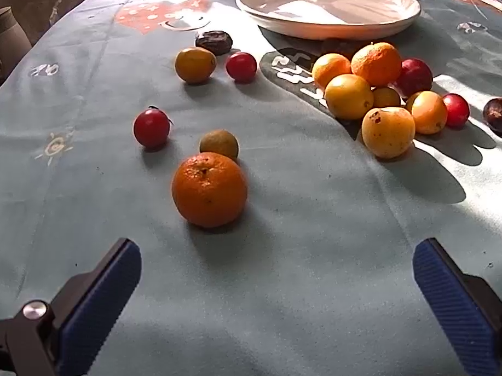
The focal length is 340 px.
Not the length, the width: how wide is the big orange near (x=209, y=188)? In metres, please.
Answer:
Around 0.044 metres across.
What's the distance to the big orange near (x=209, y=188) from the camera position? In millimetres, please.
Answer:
About 183 millimetres.
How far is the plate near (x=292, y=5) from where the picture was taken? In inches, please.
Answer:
Somewhere near 18.8 inches.
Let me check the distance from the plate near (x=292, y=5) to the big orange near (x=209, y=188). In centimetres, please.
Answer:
Estimated: 38.0 centimetres.
